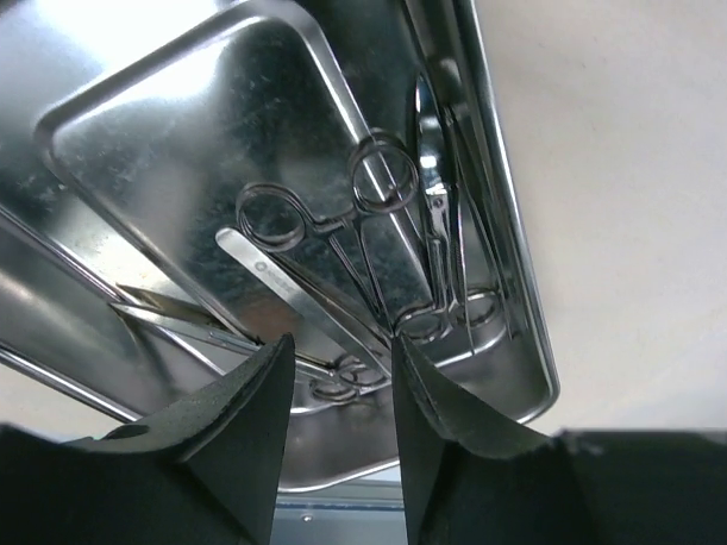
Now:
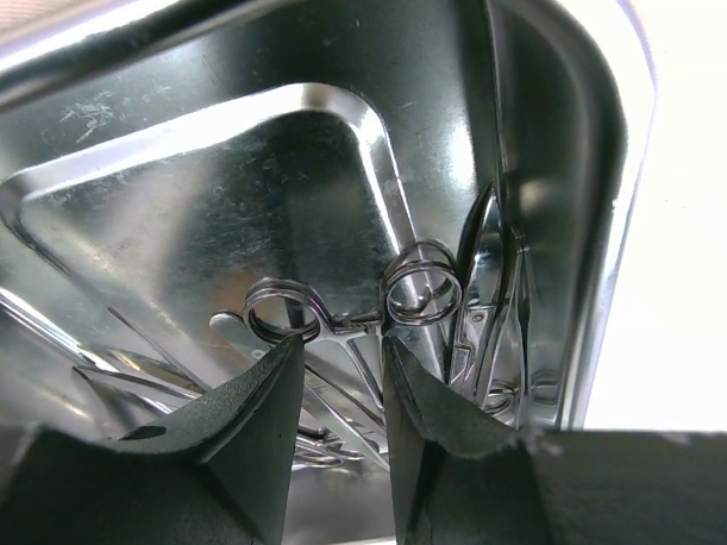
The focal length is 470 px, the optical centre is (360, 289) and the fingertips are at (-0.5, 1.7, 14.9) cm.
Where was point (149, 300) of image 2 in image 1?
[162, 224]
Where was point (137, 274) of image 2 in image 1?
[149, 198]
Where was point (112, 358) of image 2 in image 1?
[140, 293]
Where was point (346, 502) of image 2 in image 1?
[367, 434]
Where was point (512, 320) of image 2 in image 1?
[467, 203]
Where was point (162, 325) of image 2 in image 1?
[176, 249]
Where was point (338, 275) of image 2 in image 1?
[312, 174]
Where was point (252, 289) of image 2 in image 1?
[243, 197]
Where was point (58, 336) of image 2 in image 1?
[92, 273]
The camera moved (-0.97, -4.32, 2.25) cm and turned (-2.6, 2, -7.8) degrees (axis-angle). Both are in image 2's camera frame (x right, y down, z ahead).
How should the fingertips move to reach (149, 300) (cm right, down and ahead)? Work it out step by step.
Match in image 1: (162, 224)
Lens distortion: small
Corrected for the turn = (162, 224) rotated by (2.6, -2, 7.8) degrees = (153, 173)
Parallax in y = 173 - 300 = -127 px
Pixels from centre = 173 - 289 = -116 px
Depth = (focal length * move down - pixels from centre * move ahead) / parallax = (470 * (-4.32) - (-116) * 2.25) / (-127) = (-2030.4 - (-261)) / (-127) = -1769.4 / (-127) = 13.9 cm
Right of the camera = (x - centre x) * depth / focal length = (149 - 360) * 13.9 / 470 = -6.2 cm
Down from the camera = (y - centre y) * depth / focal length = (300 - 289) * 13.9 / 470 = 0.3 cm
From the fingertips = (right, down, depth) - fingertips = (-6.2, 0.3, 13.9) - (-0.5, 1.7, 14.9) = (-5.7, -1.4, -1.0) cm
Between the fingers? no
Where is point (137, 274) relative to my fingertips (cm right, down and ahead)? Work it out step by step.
Match in image 1: (149, 198)
Lens distortion: small
Corrected for the turn = (149, 198) rotated by (2.6, -2, 7.8) degrees = (143, 144)
Parallax in y = 144 - 274 = -130 px
Pixels from centre = 144 - 289 = -145 px
Depth = (focal length * move down - pixels from centre * move ahead) / parallax = (470 * (-4.32) - (-145) * 2.25) / (-130) = (-2030.4 - (-326.25)) / (-130) = -1704.15 / (-130) = 13.1 cm
Right of the camera = (x - centre x) * depth / focal length = (137 - 360) * 13.1 / 470 = -6.2 cm
Down from the camera = (y - centre y) * depth / focal length = (274 - 289) * 13.1 / 470 = -0.4 cm
From the fingertips = (right, down, depth) - fingertips = (-6.2, -0.4, 13.1) - (-0.5, 1.7, 14.9) = (-5.7, -2.1, -1.8) cm
Between the fingers? no
